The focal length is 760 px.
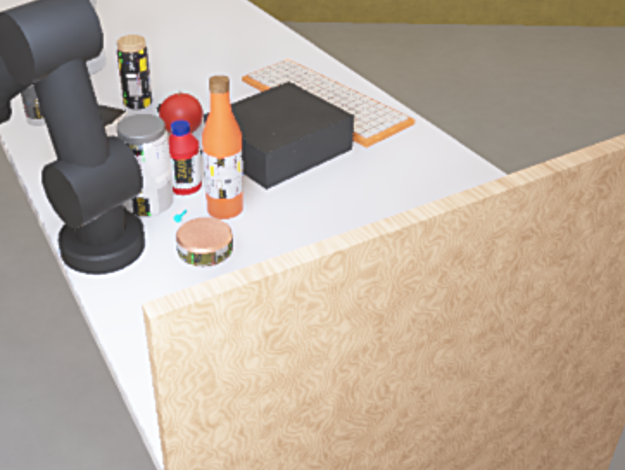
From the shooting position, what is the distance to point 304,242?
1162 mm

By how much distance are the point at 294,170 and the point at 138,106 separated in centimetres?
38.5

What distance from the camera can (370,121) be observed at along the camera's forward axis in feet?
4.672

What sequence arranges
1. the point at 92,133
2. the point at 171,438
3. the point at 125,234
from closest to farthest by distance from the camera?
the point at 171,438
the point at 92,133
the point at 125,234

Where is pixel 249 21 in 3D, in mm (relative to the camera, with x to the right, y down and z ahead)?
(-153, -524, 1842)

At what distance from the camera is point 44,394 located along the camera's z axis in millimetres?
2070

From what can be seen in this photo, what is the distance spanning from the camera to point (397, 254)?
75.3 cm

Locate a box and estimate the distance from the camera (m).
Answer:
[289, 133], 1.276 m

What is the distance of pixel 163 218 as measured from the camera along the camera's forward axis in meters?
1.199

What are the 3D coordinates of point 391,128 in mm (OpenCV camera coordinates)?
(143, -195, 1411)

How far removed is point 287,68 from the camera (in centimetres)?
159.9

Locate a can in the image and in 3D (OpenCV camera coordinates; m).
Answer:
(204,242), at (-0.156, 0.012, 1.098)

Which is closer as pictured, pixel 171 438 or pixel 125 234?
pixel 171 438

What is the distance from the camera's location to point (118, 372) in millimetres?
945

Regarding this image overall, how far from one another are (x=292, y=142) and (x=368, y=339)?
0.527 metres

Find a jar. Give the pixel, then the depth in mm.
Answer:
[133, 71], 1421 mm

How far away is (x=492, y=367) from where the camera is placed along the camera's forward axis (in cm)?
97.3

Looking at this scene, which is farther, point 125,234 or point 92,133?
point 125,234

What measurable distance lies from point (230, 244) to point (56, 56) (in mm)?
367

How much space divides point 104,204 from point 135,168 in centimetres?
6.8
